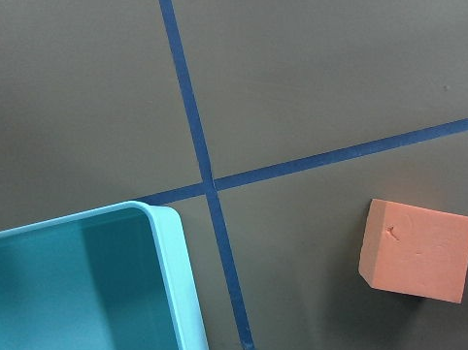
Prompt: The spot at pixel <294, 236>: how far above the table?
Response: 0.000m

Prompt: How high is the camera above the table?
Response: 0.367m

